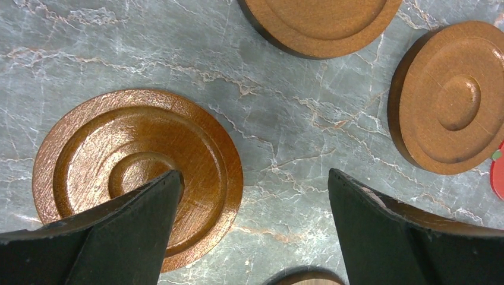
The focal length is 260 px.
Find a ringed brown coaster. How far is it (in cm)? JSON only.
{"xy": [135, 133], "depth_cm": 14.0}
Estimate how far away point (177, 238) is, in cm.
15.7
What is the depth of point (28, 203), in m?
0.140
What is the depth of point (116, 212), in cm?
8.6
